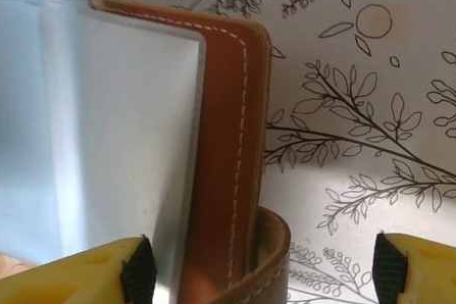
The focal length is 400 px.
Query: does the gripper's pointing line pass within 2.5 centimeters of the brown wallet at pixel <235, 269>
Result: Yes.
